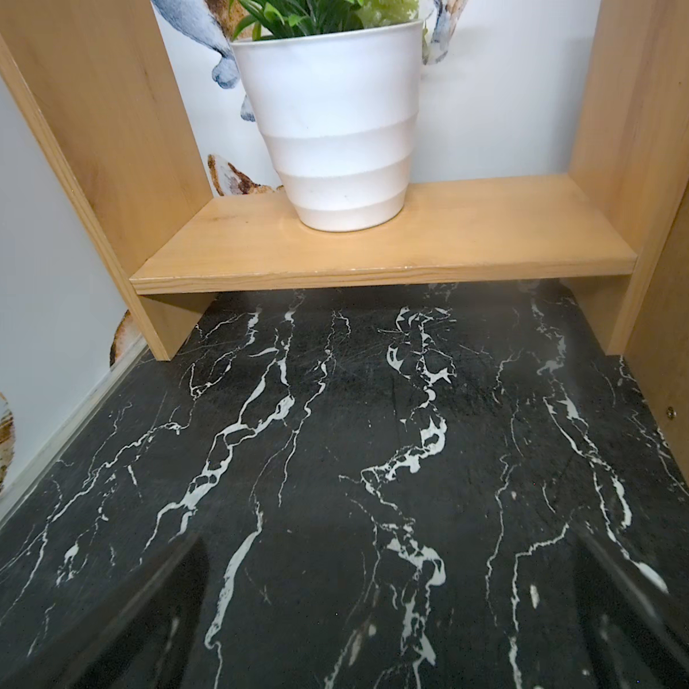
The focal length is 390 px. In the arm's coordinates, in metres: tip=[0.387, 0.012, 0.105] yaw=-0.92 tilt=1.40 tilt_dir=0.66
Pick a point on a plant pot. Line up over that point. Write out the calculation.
Plant pot: at (334, 119)
Spot straight below the gripper: (405, 681)
Offset right in the image: about -0.029 m
Offset up in the image: about 0.219 m
Image right, in the arm's axes = (cos(yaw), sin(yaw)) = (cos(-0.92), sin(-0.92)) = (0.606, -0.796)
Image up, in the arm's axes = (-sin(yaw), cos(yaw)) = (0.796, 0.606)
Move = offset right * image right + offset up * image up = -0.029 * (0.606, -0.796) + 0.219 * (0.796, 0.606) = (0.157, 0.156) m
Target = tip + move = (0.387, 0.012) + (0.157, 0.156) = (0.544, 0.168) m
Length of the move = sqrt(0.157^2 + 0.156^2) = 0.221 m
Already lined up (within 0.02 m)? 0.221 >= 0.02, so no
